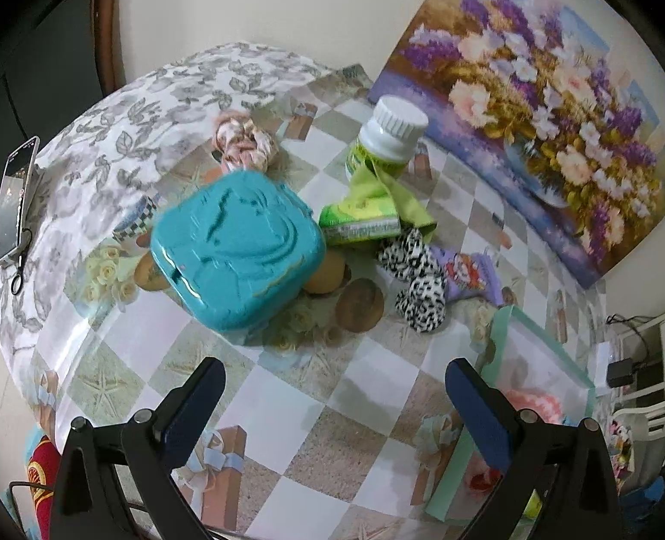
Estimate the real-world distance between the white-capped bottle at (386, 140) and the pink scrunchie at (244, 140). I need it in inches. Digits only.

6

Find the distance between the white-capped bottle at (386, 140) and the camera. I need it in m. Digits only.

0.22

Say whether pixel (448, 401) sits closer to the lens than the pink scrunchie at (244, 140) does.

yes

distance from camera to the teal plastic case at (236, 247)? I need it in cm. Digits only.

12

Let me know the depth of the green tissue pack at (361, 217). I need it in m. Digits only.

0.20

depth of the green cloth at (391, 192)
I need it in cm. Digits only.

22

